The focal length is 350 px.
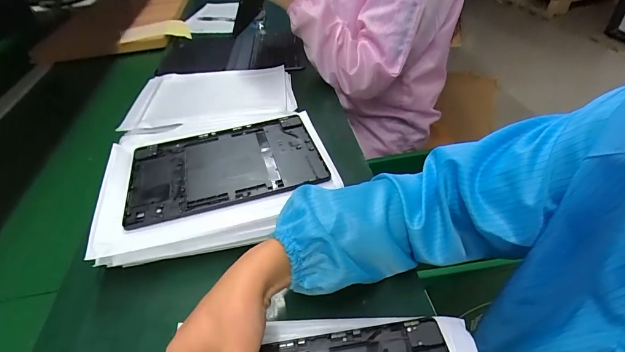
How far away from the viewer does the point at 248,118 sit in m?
0.531

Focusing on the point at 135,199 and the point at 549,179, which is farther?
the point at 135,199

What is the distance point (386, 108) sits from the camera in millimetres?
766

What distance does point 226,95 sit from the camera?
609 millimetres

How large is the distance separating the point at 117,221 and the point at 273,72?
16.99 inches

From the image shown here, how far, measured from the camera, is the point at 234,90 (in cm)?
62.2

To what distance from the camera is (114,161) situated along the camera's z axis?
44.9cm

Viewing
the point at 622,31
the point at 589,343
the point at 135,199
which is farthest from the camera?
the point at 622,31

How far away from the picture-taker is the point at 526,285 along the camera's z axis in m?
0.325

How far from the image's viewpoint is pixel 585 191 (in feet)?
0.829

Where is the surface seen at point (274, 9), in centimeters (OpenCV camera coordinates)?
(-8.0, -34.7, 72.1)

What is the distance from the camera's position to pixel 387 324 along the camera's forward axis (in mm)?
329

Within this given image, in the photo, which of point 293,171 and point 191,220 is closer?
point 191,220

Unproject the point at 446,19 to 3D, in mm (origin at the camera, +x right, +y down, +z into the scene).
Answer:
(254, -296, 653)

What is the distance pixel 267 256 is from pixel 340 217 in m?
0.079

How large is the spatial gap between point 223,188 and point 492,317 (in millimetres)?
346

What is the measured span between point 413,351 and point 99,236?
32.7cm

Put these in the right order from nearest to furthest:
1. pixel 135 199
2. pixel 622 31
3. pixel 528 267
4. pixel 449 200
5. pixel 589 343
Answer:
pixel 589 343, pixel 528 267, pixel 449 200, pixel 135 199, pixel 622 31

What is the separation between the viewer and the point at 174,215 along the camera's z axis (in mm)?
380

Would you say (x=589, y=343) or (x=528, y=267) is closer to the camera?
(x=589, y=343)

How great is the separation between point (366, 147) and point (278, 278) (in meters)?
0.585

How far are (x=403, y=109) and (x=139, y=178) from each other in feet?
1.834

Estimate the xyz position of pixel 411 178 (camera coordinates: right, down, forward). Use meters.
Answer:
(0.108, 0.003, 0.379)
